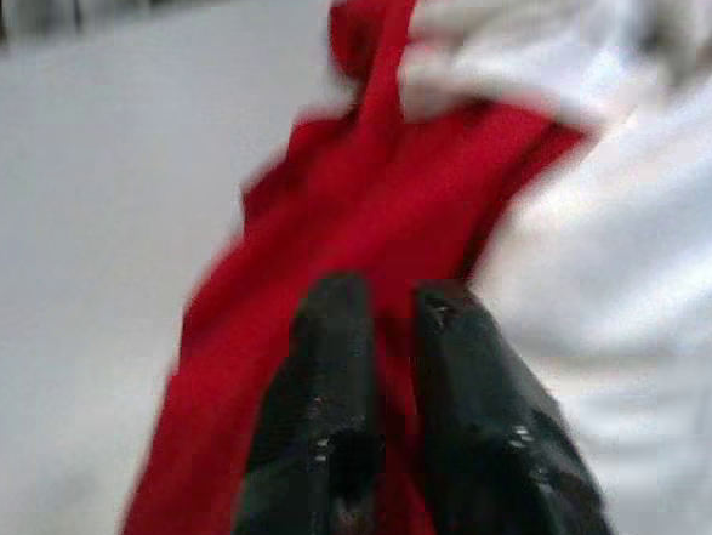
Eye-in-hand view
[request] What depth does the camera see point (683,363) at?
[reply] Roughly 0.103 meters.
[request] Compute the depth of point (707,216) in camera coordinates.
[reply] Roughly 0.103 meters.
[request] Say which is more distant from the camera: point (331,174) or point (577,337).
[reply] Point (331,174).
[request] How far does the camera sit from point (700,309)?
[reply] Roughly 0.101 meters.
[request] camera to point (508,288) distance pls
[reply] Roughly 0.100 meters.
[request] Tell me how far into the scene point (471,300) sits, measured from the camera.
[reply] Roughly 0.082 meters.
